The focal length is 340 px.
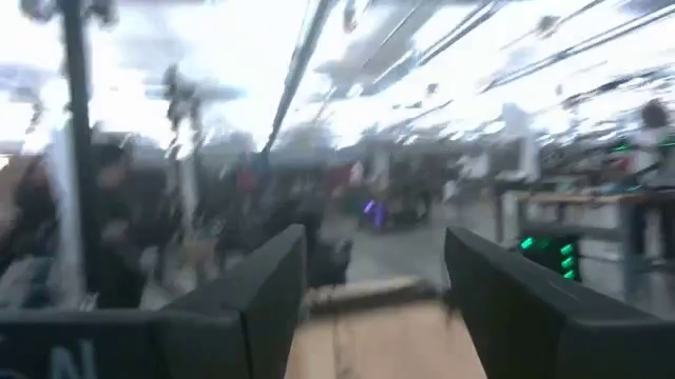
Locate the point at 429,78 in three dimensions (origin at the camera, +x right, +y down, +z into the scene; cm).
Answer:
(118.3, -139.0, 426.7)

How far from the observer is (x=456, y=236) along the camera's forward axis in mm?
98

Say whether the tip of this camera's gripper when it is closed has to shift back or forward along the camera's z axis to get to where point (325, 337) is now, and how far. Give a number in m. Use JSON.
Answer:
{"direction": "forward", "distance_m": 0.623}

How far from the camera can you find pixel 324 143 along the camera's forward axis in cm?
422.2

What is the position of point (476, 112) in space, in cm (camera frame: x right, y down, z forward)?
(179.0, -98.1, 432.3)

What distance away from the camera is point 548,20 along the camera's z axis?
3772 millimetres

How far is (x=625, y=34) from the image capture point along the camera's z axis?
3.595 meters

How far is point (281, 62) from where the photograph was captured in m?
3.931

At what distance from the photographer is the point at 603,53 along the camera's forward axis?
12.151 ft

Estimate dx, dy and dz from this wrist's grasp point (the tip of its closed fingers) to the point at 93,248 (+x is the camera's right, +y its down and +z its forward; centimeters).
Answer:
(-51.6, 10.7, 59.8)

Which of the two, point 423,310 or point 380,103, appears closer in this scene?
point 423,310

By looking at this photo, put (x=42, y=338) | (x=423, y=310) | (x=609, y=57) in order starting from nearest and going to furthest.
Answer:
(x=42, y=338)
(x=423, y=310)
(x=609, y=57)

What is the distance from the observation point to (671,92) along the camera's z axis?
3574 millimetres

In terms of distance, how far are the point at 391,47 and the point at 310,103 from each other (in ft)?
3.814

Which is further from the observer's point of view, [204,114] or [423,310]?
[204,114]

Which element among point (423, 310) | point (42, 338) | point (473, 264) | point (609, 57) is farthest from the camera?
point (609, 57)

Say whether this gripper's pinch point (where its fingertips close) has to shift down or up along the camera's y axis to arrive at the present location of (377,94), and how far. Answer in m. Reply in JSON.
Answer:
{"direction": "up", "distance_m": 1.225}

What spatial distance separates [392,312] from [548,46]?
13.963 ft

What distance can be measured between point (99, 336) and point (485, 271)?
77mm

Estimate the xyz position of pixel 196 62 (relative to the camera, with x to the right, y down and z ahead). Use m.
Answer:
(-1.553, -1.419, 3.803)

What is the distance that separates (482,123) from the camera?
14.176 ft

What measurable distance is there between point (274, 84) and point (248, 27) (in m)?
0.692

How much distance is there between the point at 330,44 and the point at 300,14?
0.464 meters

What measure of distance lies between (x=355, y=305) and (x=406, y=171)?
3.613m

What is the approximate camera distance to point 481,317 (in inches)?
3.33

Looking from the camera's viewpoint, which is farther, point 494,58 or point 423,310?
point 494,58

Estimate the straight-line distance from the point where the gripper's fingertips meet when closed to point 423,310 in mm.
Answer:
785
